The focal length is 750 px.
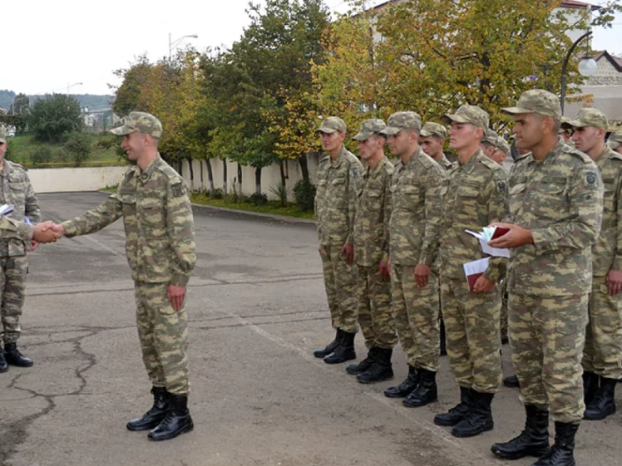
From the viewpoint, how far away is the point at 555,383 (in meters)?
4.52

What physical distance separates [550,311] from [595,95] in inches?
662

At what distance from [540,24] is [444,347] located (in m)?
11.6

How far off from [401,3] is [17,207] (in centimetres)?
1293

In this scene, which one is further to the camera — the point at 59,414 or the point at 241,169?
the point at 241,169

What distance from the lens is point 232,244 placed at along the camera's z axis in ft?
57.8

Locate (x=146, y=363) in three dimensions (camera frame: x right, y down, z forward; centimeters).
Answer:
(-117, 93, 531)

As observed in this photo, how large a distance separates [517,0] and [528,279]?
13417mm

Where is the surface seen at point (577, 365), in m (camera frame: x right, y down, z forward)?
(1.61, 0.80, 4.55)

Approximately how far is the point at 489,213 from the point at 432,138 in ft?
5.61

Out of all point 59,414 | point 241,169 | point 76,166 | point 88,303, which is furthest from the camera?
point 76,166

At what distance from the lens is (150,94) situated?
160ft

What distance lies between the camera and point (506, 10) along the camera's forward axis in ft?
54.7

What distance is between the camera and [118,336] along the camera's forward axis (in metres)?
8.05

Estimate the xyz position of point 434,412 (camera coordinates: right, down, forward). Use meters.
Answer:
(0.95, 1.38, 5.73)

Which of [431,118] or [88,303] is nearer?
[88,303]

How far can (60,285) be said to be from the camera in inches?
459

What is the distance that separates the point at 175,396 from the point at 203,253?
10.7 m

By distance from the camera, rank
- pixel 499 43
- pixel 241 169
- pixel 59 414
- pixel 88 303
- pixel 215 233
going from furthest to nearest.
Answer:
pixel 241 169, pixel 215 233, pixel 499 43, pixel 88 303, pixel 59 414

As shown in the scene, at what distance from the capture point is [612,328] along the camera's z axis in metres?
5.72

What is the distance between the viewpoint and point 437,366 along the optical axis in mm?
5931

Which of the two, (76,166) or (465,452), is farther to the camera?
(76,166)

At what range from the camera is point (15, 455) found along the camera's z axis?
479cm
